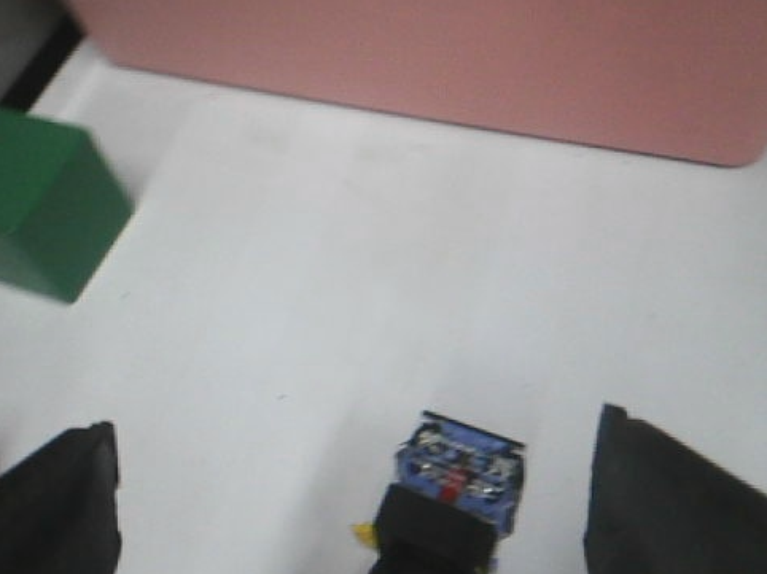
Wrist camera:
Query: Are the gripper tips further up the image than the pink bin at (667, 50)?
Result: no
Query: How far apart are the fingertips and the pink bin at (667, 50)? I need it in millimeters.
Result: approx. 193 mm
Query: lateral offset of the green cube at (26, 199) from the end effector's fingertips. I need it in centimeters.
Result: 10.6 cm left
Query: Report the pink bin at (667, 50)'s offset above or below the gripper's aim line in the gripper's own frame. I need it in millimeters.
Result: 57 mm up
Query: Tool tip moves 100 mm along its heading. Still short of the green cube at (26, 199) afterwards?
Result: yes
